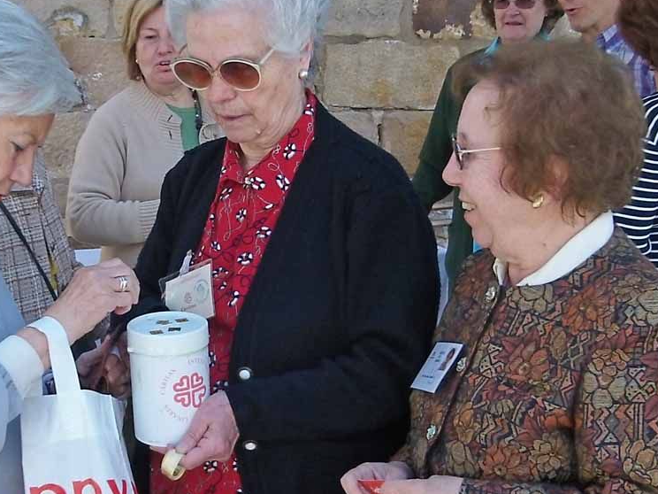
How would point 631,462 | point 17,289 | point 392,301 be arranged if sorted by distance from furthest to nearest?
point 17,289, point 392,301, point 631,462

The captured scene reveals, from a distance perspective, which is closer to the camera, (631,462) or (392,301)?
(631,462)

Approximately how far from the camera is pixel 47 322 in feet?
5.41

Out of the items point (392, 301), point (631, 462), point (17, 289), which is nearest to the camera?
point (631, 462)

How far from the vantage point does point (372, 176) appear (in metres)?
1.78

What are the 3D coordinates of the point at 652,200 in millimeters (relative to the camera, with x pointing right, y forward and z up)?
(855, 2848, 124)

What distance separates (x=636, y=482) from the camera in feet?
4.78

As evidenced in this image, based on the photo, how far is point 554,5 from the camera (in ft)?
14.2

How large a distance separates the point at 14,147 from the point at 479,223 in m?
0.75

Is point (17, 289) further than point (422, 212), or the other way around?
point (17, 289)

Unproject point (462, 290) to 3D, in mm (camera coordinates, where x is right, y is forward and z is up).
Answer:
(226, 1793, -74)

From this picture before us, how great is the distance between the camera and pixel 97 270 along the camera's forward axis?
174 cm

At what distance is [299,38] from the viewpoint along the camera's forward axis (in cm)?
180

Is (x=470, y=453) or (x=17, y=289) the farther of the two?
(x=17, y=289)

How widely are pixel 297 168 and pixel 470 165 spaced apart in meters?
0.32

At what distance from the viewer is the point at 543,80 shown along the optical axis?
1.59 metres

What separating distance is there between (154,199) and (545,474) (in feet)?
6.81

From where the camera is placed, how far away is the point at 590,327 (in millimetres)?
1522

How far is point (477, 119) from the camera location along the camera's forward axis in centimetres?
164

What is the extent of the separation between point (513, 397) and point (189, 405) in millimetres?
500

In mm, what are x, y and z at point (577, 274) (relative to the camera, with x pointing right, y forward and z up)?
(369, 1588, -40)

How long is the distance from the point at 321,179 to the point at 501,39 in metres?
2.73

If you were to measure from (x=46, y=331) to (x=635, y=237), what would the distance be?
178cm
